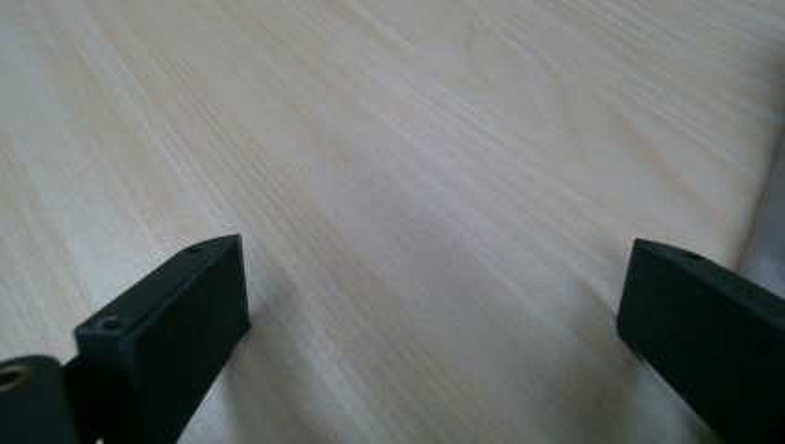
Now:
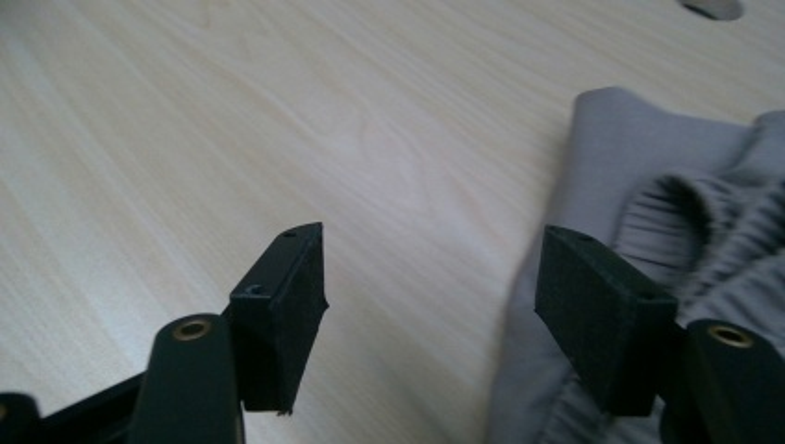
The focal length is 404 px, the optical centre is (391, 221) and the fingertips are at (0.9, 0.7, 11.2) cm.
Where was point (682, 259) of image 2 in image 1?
out of view
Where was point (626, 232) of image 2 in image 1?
out of view
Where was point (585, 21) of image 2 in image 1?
out of view
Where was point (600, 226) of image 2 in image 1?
out of view
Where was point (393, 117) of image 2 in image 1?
[514, 23]
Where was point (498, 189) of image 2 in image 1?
[685, 125]
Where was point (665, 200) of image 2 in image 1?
out of view
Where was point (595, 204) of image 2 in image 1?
out of view
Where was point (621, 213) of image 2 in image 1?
out of view
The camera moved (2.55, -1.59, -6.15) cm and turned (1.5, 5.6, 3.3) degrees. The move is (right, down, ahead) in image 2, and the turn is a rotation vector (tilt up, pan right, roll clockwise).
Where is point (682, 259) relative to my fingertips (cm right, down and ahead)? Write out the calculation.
In image 1: out of view, so can't triangulate
Depth ≈ 12.8 cm
Right of the camera = (x - centre x) * depth / focal length = (682 - 391) * 12.8 / 404 = 9.2 cm
Down from the camera = (y - centre y) * depth / focal length = (259 - 221) * 12.8 / 404 = 1.2 cm
From the fingertips = (right, down, depth) - fingertips = (9.2, 1.2, 12.8) - (0.9, 0.7, 11.2) = (8.3, 0.5, 1.6) cm
Is that point where the fingertips would close? no
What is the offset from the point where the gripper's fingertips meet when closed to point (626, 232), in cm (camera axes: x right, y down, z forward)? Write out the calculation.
In image 1: out of view, so can't triangulate
Depth ≈ 14.5 cm
Right of the camera = (x - centre x) * depth / focal length = (626 - 391) * 14.5 / 404 = 8.4 cm
Down from the camera = (y - centre y) * depth / focal length = (232 - 221) * 14.5 / 404 = 0.4 cm
From the fingertips = (right, down, depth) - fingertips = (8.4, 0.4, 14.5) - (0.9, 0.7, 11.2) = (7.5, -0.3, 3.3) cm
Is that point where the fingertips would close? no
